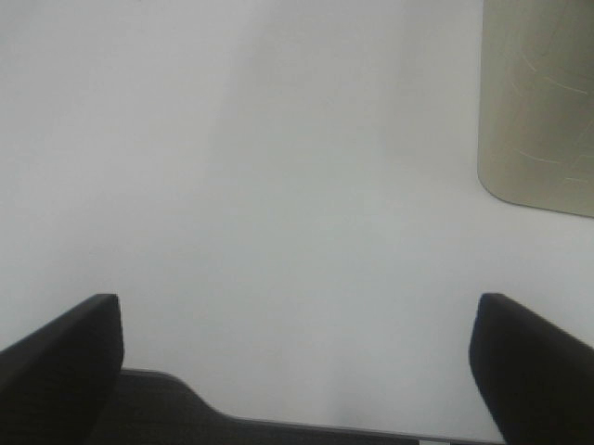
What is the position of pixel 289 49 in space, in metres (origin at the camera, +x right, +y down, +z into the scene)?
(-0.009, -0.167, 0.495)

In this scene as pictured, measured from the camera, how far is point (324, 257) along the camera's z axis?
362mm

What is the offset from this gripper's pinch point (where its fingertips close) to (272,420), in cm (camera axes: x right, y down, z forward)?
(-1.6, 10.7, 18.1)

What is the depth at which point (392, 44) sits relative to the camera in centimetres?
49.6

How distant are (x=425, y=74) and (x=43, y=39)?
412 mm

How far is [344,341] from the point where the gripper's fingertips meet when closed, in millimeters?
219

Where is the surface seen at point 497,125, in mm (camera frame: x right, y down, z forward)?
(151, -61, 351)

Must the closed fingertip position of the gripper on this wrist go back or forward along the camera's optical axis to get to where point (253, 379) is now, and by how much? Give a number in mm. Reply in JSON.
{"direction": "forward", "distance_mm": 194}

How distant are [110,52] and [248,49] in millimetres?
146

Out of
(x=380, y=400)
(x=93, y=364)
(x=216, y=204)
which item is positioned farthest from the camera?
(x=216, y=204)

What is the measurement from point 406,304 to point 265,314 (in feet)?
0.337

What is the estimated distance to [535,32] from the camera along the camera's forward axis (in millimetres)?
276

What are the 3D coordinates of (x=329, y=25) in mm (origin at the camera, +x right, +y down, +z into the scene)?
(35, -200, 515)

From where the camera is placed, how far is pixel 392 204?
1.271 feet

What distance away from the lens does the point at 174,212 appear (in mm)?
387

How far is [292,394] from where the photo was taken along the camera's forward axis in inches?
12.19

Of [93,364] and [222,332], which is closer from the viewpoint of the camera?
[93,364]

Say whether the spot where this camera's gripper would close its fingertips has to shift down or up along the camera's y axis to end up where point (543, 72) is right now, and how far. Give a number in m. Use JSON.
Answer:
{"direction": "up", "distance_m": 0.113}

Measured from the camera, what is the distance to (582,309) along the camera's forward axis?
33.8cm

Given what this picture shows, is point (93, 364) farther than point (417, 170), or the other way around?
point (417, 170)

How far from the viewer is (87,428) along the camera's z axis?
10.3 cm

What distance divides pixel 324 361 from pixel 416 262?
0.104 metres

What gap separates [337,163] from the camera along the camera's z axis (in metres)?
0.411

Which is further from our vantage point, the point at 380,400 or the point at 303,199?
the point at 303,199

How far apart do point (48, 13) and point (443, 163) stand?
0.468 m

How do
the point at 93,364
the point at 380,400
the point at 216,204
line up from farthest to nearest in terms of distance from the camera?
the point at 216,204
the point at 380,400
the point at 93,364

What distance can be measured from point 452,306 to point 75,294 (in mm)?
278
